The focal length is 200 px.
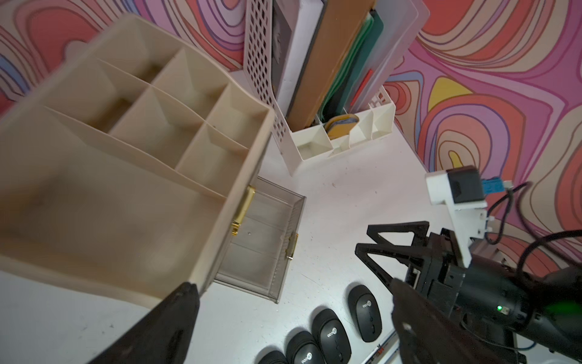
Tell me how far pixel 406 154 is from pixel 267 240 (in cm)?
50.2

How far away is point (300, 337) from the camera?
383 millimetres

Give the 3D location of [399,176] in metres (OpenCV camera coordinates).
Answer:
(0.320, -0.006, 0.604)

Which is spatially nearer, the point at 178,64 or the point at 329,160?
the point at 178,64

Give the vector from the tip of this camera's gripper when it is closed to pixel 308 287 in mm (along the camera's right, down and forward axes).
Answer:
(36, 163, 334)

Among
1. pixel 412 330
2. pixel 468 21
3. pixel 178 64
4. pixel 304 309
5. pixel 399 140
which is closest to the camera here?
pixel 412 330

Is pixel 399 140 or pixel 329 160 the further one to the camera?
pixel 399 140

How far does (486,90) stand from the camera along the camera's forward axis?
495 millimetres

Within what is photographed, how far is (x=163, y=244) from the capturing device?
0.569ft

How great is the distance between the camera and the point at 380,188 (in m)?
0.569

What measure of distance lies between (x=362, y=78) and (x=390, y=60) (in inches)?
2.16

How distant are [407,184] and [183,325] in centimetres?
64.7

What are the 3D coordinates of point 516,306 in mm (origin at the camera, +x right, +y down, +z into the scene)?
(212, 113, 191)

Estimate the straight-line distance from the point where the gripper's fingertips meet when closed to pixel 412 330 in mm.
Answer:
50

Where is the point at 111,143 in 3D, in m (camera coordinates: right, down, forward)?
(-0.146, -0.027, 0.164)

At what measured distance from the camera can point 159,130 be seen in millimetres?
195

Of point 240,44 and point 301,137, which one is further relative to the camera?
point 240,44

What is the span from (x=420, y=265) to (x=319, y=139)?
1.082 ft

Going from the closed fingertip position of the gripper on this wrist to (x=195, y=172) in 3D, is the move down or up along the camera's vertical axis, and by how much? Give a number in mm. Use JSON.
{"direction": "up", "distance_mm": 57}

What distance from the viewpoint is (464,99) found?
53.7cm

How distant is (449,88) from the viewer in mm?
558

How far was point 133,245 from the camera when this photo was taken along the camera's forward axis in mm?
166

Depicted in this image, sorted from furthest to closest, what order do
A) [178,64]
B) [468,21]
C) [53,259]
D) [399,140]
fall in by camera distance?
[399,140]
[468,21]
[178,64]
[53,259]

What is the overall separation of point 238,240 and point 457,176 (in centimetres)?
36.7

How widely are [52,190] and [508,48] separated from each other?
2.523 ft

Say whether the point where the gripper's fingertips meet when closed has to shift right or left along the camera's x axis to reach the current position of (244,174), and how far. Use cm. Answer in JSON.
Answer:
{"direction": "left", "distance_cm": 4.6}

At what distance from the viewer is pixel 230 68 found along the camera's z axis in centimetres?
56.8
